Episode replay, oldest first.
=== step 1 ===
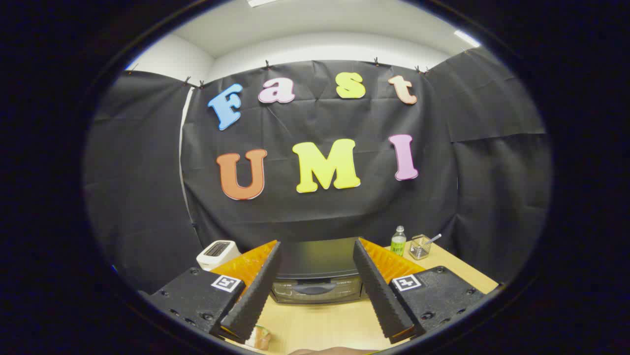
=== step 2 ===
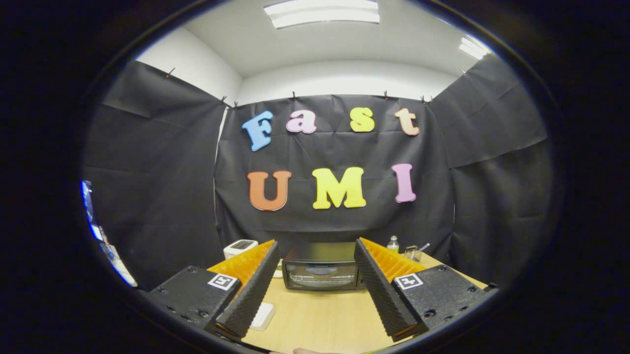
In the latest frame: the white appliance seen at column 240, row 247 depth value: 646 mm.
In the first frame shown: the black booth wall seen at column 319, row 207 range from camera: 821 mm.
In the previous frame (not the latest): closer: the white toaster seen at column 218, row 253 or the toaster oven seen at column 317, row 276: The toaster oven.
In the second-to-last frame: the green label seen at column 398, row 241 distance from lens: 509 mm.
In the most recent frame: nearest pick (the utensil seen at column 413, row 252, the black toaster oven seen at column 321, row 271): The black toaster oven.
